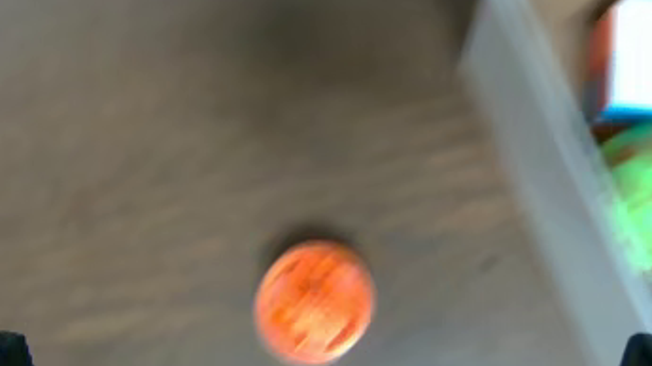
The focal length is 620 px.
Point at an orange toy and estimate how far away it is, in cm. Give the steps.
Location: (316, 299)
Edge pixels: (274, 263), (355, 343)
Span in pixels = √((355 − 274)² + (343 − 263)²) = 114 px
Actual span ≈ 5.2 cm
Depth = focal length × actual span / span in pixels = 620 × 5.2 / 114 = 28.3 cm
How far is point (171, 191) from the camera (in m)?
0.328
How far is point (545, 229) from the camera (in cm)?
28.1
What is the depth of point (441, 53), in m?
0.327
